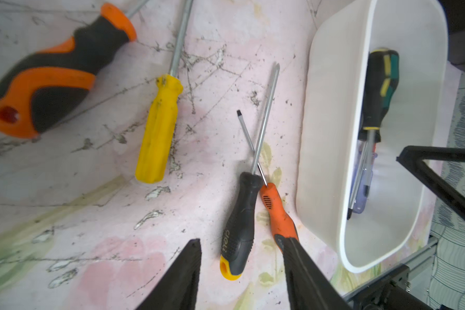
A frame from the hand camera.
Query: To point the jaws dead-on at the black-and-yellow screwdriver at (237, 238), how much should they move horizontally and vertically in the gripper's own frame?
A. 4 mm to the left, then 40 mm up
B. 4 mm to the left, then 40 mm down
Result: B. 4 mm to the left, then 40 mm down
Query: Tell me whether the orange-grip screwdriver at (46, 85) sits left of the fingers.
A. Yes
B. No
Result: A. Yes
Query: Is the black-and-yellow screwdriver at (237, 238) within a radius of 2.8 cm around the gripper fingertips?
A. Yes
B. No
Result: B. No
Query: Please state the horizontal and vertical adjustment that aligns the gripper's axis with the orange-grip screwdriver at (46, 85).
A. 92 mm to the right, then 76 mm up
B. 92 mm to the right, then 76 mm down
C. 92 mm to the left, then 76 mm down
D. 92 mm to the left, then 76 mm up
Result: D. 92 mm to the left, then 76 mm up
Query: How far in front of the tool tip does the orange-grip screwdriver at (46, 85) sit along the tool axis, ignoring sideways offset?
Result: 23 mm
